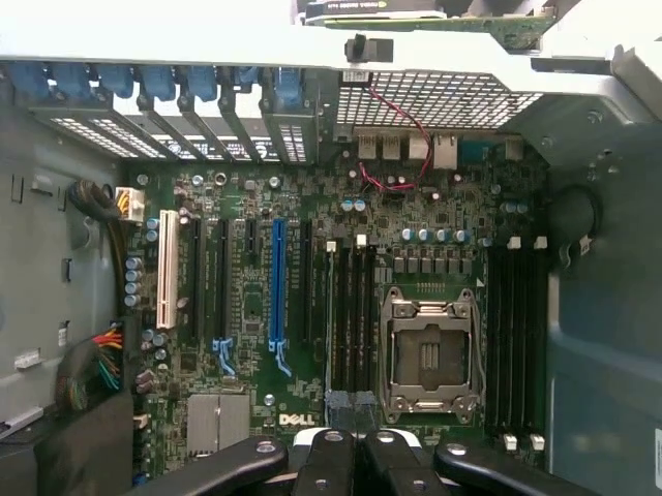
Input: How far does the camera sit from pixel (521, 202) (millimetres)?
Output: I'd say 318 mm.
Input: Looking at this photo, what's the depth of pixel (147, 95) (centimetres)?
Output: I'd estimate 20.1 cm.
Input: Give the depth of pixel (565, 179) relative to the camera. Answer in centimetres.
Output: 29.6 cm or so.
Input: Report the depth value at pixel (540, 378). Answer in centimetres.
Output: Estimated at 31.4 cm.
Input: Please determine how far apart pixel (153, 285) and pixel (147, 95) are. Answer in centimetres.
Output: They're about 15.5 cm apart.
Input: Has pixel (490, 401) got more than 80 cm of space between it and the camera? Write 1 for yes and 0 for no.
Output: 0
